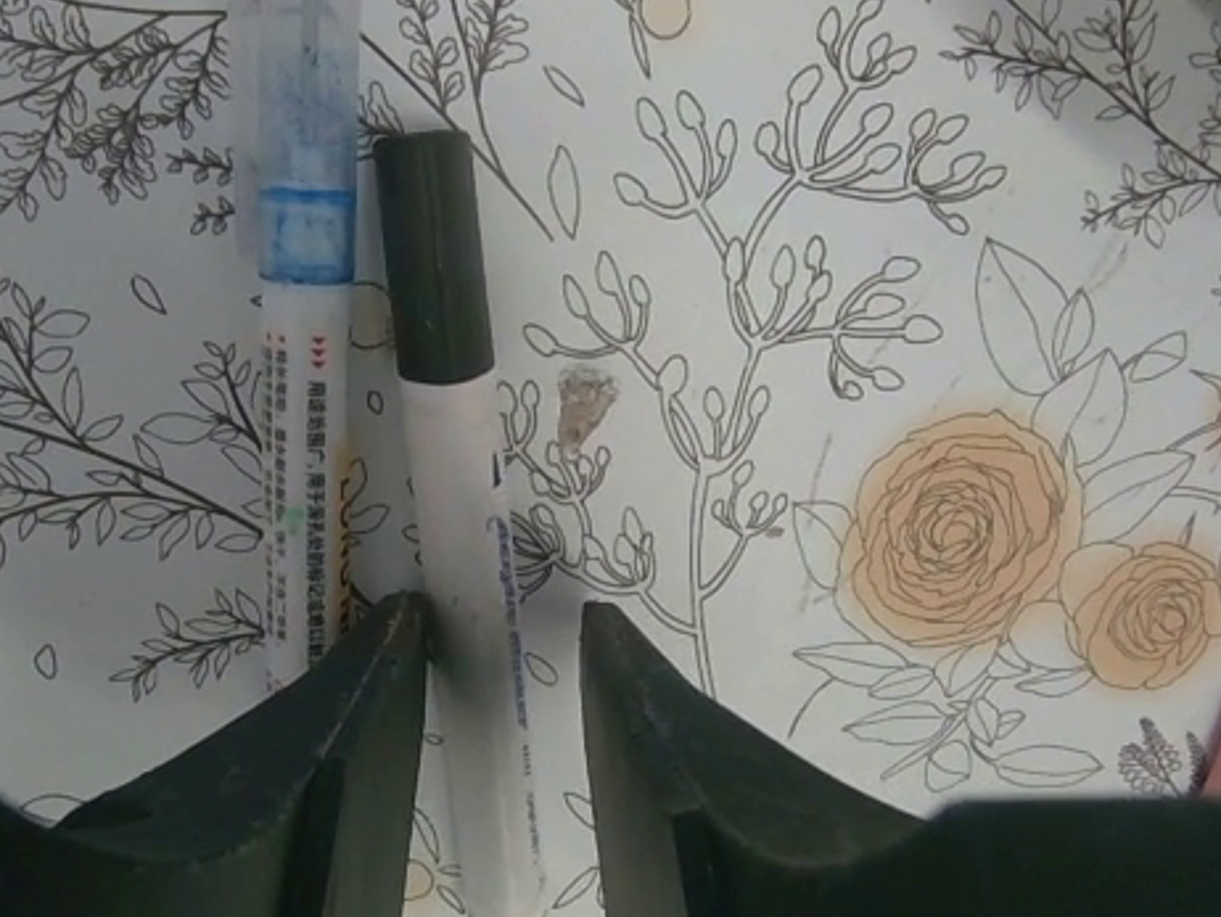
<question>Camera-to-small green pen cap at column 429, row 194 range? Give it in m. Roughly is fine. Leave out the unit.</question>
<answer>0.13</answer>
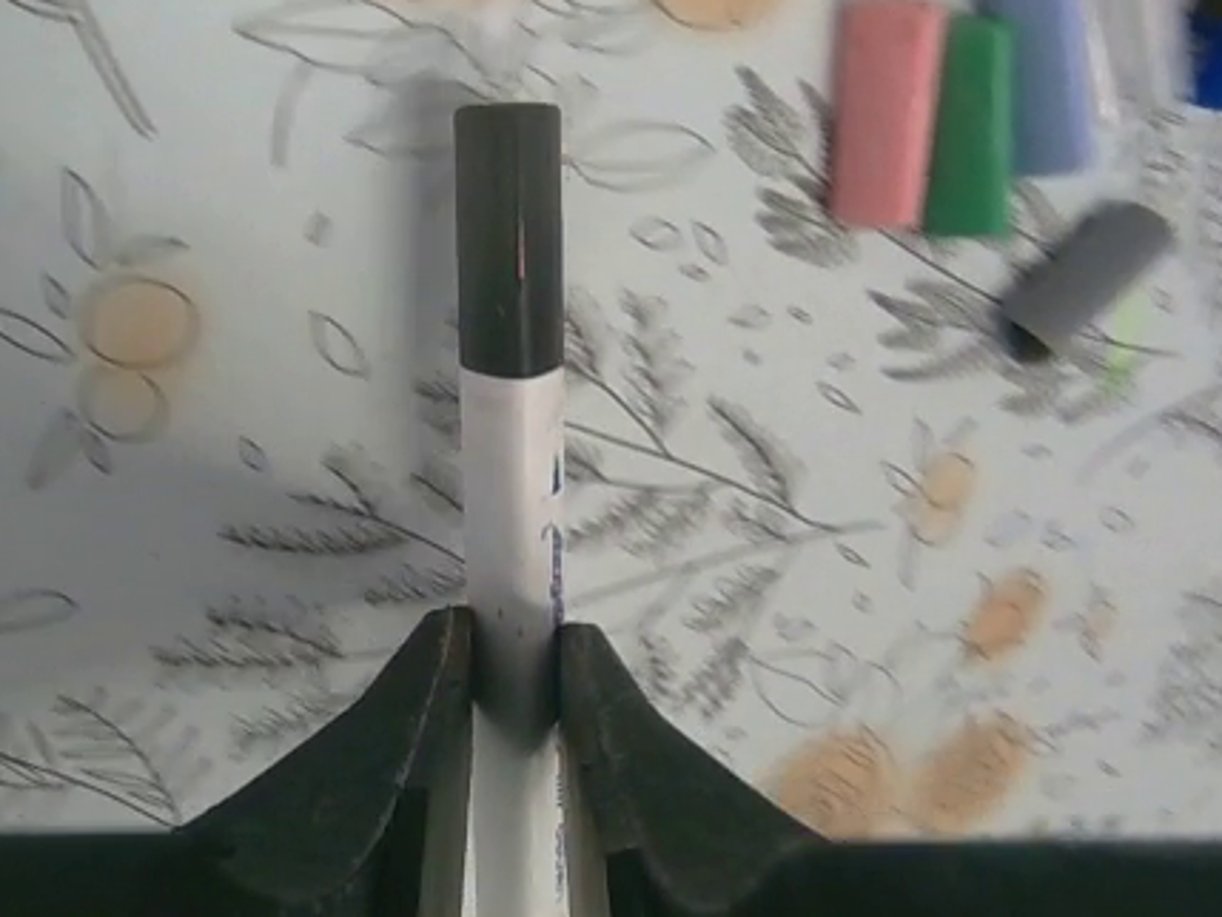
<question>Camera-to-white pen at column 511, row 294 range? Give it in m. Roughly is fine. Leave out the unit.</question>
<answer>0.13</answer>
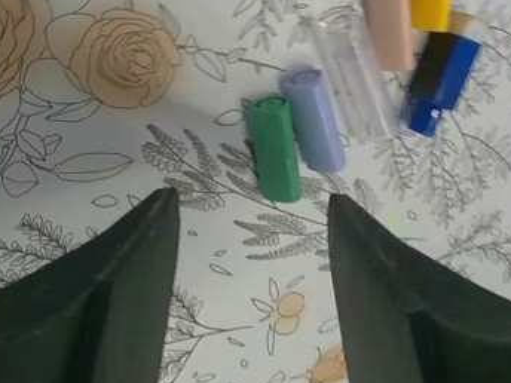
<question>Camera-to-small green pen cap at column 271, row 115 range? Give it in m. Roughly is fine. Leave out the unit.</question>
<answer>0.16</answer>
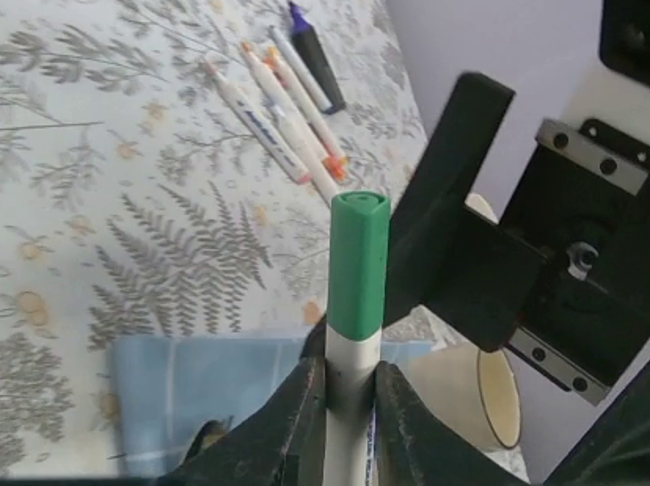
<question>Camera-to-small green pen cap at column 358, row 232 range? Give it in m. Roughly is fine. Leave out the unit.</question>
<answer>0.12</answer>
